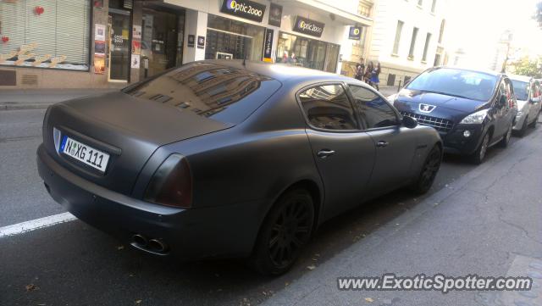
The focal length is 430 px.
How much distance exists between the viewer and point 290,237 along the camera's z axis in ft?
10.6

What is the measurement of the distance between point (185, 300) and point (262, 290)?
1.80ft

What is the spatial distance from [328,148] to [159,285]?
163 centimetres

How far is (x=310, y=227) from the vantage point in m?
3.44

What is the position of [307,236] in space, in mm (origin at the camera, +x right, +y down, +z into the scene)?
(297, 668, 3436)

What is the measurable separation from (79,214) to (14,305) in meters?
0.63

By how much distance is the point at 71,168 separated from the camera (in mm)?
2895

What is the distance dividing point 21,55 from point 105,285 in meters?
11.2

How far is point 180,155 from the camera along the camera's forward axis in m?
2.47

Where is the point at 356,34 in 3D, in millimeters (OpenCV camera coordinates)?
(4864, -6710, 24141)

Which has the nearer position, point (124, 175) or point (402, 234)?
point (124, 175)

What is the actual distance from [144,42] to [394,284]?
14.6 meters

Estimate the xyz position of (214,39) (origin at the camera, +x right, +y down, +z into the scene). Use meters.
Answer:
(-2.26, -4.55, 17.11)

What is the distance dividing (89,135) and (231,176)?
1.00 m

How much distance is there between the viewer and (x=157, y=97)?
10.9 feet

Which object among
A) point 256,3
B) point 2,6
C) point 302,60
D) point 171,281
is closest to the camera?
point 171,281

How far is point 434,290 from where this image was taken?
3340mm

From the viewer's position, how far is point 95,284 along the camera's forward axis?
2.89m

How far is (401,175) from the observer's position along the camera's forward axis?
4793mm

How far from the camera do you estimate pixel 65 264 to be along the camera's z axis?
10.1ft

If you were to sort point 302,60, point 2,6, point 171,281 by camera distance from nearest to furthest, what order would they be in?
point 171,281 < point 2,6 < point 302,60

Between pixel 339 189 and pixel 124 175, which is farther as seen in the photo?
pixel 339 189

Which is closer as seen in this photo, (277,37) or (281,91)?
(281,91)
